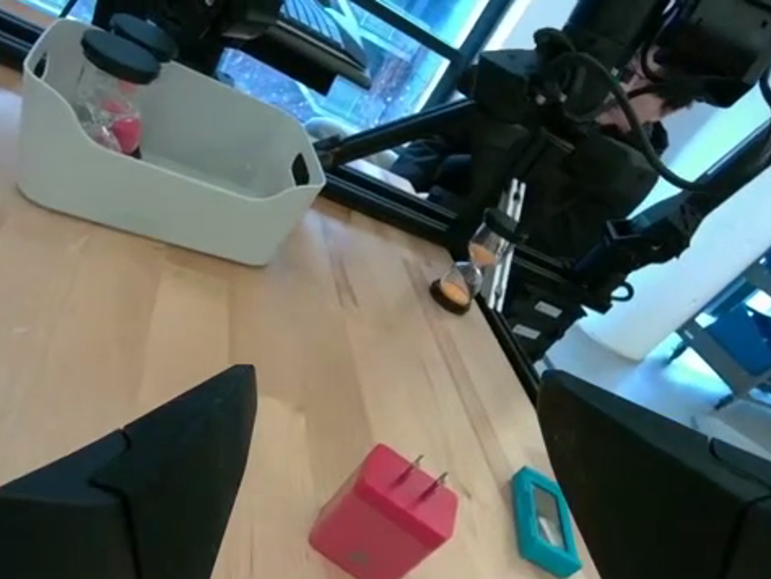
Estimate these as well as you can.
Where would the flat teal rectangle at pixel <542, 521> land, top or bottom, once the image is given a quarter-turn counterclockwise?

top

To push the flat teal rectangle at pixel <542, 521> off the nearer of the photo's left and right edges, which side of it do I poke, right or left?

left

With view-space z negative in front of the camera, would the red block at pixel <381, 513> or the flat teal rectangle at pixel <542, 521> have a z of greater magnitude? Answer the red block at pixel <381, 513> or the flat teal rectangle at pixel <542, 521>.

the flat teal rectangle

